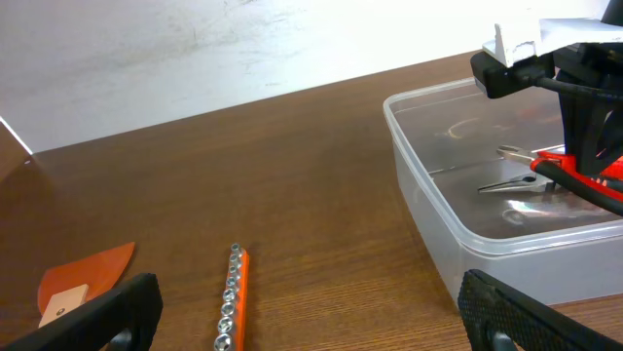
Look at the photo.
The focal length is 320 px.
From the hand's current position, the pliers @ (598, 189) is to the right.
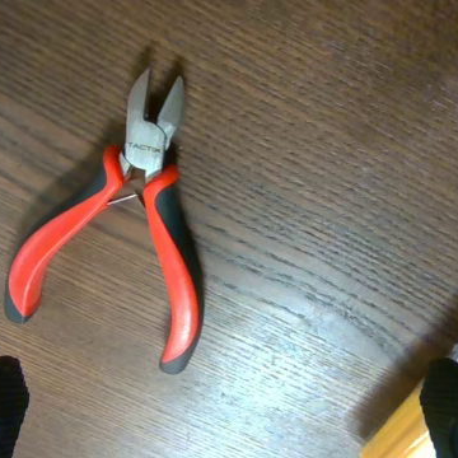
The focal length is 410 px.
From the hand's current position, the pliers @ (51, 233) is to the left.
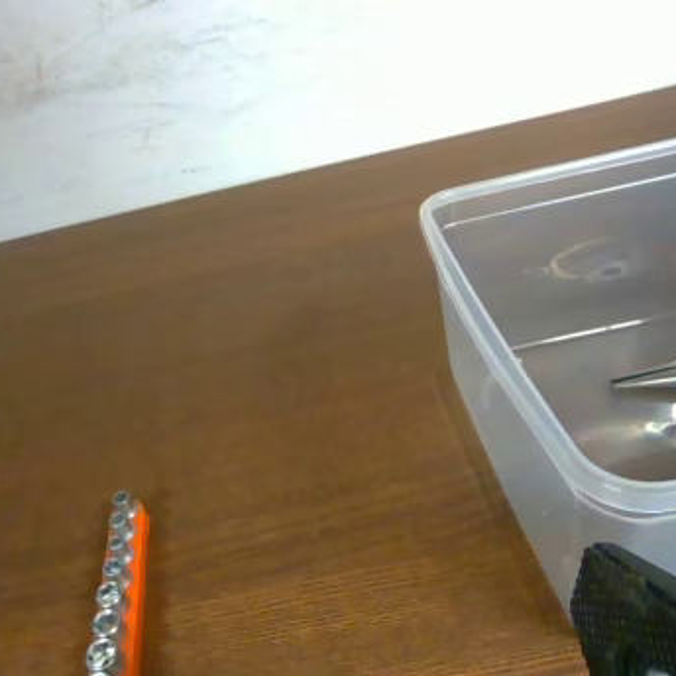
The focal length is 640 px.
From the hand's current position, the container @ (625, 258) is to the right.
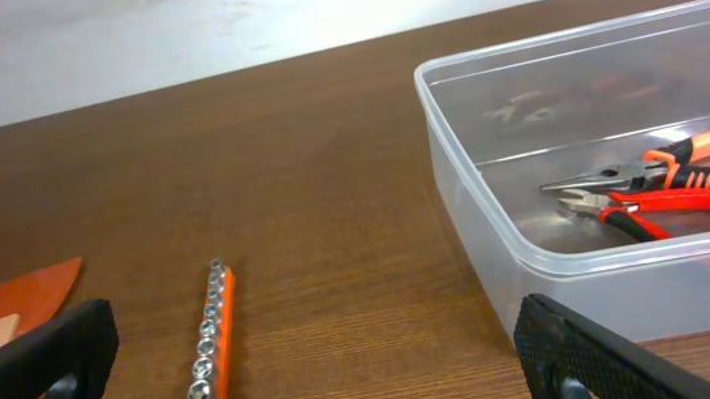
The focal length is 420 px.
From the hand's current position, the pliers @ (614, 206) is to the right.
